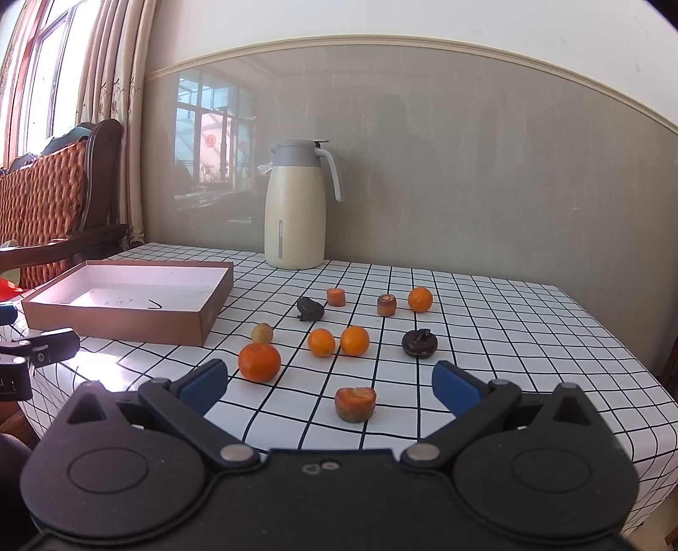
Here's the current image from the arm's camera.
am i right that the yellowish round fruit located at [262, 333] is further from camera than the cream thermos jug located at [295, 208]

no

the checked tablecloth located at [487, 322] vs the spot at [395, 438], which is further away

Probably the checked tablecloth located at [487, 322].

Is it the spot at [345, 325] or the spot at [507, 389] that's closer to the camera?

That's the spot at [507, 389].

What's farther from the viewpoint: the spot at [408, 229] or the spot at [144, 228]?

The spot at [144, 228] lies farther out.

Give me the range from the camera to the spot at [339, 320].

I'd say 0.45 metres.

What depth would a depth sensor at the camera report for the spot at [435, 29]?

Roughly 0.55 metres from the viewpoint.

Kindly provide the distance between the spot at [345, 325] and the cream thermos jug located at [295, 208].

Around 0.29 metres, point to point.

